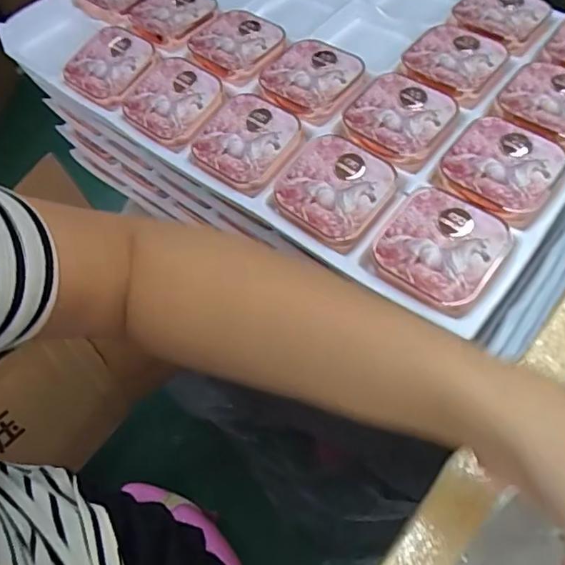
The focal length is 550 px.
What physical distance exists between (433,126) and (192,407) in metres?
0.672

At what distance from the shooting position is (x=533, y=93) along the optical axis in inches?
16.73

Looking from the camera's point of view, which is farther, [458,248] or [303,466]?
[303,466]

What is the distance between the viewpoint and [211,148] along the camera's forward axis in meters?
0.437

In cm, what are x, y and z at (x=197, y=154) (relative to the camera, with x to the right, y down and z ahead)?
(-7.0, -10.5, 44.2)

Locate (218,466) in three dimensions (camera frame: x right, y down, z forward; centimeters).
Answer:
(-11.4, 32.8, 100.8)

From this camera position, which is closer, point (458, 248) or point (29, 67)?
point (458, 248)

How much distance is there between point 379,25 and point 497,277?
0.309 metres

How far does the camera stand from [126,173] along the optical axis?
0.617 metres

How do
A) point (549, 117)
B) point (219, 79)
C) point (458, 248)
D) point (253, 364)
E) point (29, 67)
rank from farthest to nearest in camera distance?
1. point (29, 67)
2. point (219, 79)
3. point (549, 117)
4. point (458, 248)
5. point (253, 364)

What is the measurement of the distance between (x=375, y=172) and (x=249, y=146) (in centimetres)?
10.4

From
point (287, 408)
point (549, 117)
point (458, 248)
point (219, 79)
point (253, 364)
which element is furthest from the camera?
point (287, 408)

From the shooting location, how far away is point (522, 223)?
1.250 feet

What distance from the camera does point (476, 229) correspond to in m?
0.363

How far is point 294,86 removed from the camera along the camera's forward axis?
454 mm

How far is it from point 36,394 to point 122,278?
565 millimetres

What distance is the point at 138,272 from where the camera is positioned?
0.954 feet

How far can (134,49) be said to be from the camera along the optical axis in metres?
0.509

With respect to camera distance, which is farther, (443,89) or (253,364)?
(443,89)

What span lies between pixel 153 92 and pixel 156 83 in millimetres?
12

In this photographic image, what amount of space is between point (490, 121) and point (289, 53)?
18.4 centimetres

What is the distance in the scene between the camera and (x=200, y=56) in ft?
1.618

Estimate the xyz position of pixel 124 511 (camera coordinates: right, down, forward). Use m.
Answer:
(-0.114, 0.163, 0.407)
